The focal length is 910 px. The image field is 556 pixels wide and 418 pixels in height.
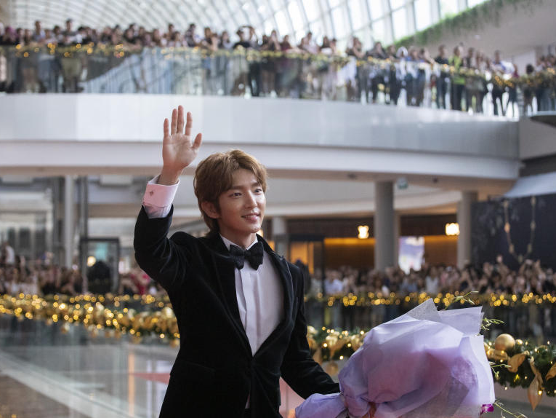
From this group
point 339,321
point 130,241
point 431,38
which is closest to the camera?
point 339,321

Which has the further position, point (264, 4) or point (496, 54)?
point (264, 4)

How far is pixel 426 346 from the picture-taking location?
7.75 feet

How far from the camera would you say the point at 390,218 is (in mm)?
22671

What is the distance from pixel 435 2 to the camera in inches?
1118

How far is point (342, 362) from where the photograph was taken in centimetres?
536

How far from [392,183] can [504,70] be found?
14.7 ft

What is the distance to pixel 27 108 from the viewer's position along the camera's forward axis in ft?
56.7

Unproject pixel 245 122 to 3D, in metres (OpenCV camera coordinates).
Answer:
(-0.64, -1.69, 17.74)

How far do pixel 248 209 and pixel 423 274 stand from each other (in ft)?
53.5

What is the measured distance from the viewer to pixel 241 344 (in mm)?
2574

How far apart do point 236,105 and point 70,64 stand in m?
3.29

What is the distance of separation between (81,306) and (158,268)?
29.4ft

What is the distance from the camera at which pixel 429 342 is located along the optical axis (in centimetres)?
237

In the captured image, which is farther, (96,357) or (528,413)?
(96,357)

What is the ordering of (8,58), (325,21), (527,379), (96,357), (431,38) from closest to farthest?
(527,379)
(96,357)
(8,58)
(431,38)
(325,21)

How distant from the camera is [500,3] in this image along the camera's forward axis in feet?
81.7

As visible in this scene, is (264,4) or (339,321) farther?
(264,4)

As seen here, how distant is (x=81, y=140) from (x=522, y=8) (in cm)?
1296

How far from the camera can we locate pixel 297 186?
30.1m

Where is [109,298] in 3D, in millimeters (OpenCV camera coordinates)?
(-3094, 1647, 16605)

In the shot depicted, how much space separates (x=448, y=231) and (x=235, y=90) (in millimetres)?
16077

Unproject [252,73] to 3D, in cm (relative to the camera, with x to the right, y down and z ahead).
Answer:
(-50, -265, 1778)
